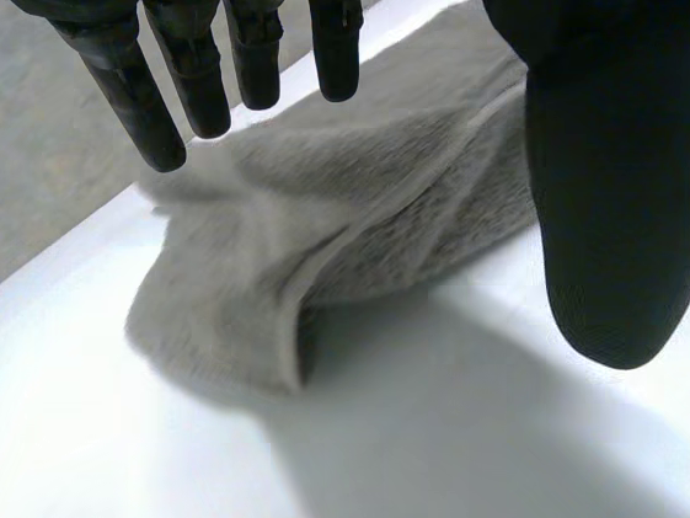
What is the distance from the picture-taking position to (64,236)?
57.5cm

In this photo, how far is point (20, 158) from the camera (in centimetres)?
54.2

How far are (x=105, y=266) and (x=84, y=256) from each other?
0.067 m

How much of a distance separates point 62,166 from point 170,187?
15.6cm

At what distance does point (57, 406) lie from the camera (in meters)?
0.319

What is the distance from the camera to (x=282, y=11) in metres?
0.623

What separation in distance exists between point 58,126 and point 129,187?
99mm

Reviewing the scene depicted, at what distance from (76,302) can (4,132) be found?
25.3 centimetres

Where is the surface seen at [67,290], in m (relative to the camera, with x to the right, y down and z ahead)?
(-0.255, 0.029, 0.443)

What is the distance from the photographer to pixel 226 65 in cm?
60.8

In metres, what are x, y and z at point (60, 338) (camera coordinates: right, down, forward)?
(-0.222, 0.063, 0.376)

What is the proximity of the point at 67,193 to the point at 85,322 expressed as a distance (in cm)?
26.6

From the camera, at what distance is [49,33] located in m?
0.520

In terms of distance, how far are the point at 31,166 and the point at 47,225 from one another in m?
0.070

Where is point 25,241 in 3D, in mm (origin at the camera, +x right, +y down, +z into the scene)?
(-377, -20, 570)

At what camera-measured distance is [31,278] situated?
1.708 feet

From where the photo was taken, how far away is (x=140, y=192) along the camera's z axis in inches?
21.87

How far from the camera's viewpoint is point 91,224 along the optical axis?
21.99 inches
